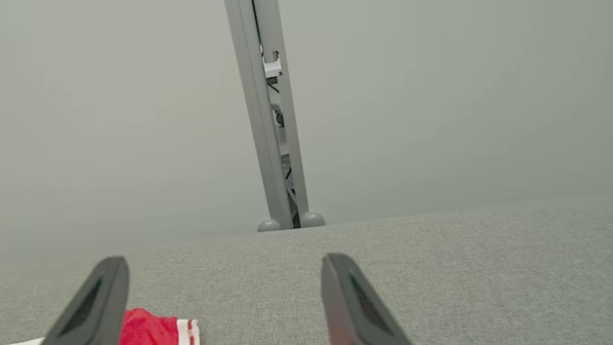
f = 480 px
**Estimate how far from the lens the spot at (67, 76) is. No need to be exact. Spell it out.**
Twenty-eight inches.

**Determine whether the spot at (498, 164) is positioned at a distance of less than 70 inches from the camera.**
Yep.

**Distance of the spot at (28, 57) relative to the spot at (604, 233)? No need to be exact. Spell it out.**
Twenty-nine inches.

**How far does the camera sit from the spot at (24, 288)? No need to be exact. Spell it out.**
Seventeen inches.

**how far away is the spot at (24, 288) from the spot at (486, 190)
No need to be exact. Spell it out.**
Twenty-six inches.

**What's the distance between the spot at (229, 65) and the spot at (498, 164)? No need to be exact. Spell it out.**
Seventeen inches.

